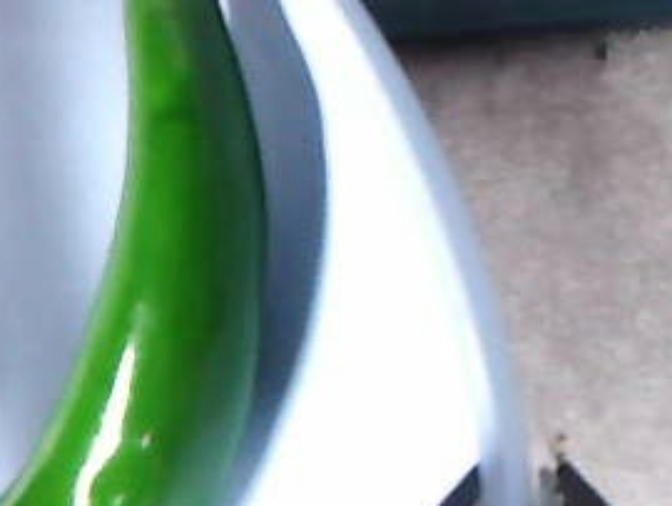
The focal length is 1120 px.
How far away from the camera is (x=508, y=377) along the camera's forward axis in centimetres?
10.5

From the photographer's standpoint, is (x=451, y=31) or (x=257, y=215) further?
(x=451, y=31)

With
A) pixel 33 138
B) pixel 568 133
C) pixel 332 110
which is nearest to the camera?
pixel 332 110

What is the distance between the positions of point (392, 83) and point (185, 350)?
51 millimetres

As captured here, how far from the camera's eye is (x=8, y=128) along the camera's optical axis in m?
0.188

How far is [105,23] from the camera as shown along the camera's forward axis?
168 millimetres

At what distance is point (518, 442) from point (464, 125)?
14.8 centimetres

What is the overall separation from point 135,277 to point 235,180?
17mm

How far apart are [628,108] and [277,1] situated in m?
0.100

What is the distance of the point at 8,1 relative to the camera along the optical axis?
0.179 metres

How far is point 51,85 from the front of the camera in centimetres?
17.9

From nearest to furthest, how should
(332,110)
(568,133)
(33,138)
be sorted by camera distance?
(332,110), (33,138), (568,133)

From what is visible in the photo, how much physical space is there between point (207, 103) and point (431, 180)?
0.150 ft

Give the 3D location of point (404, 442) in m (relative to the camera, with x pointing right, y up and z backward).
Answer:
(0.008, -0.023, -0.138)

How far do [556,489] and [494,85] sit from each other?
5.31 inches

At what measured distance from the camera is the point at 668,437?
0.711 feet

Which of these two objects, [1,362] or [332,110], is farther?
[1,362]

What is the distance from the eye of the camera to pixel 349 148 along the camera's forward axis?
139mm

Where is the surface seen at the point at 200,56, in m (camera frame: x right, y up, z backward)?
(-0.016, 0.023, -0.139)

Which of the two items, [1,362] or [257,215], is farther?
[1,362]

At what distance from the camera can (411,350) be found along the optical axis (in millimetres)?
136

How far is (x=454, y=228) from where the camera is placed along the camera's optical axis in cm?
10.1

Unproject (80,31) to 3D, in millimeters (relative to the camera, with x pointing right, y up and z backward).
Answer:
(-36, 32, -172)
